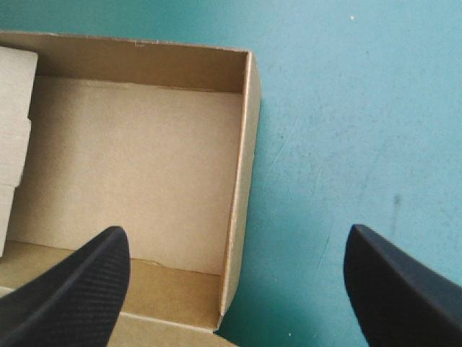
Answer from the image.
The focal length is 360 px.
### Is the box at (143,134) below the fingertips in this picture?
No.

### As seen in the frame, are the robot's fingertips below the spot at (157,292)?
No.

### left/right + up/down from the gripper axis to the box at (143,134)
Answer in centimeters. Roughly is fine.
Left by 9 centimeters, then down by 3 centimeters.

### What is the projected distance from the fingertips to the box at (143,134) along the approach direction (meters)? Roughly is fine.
0.25 meters.

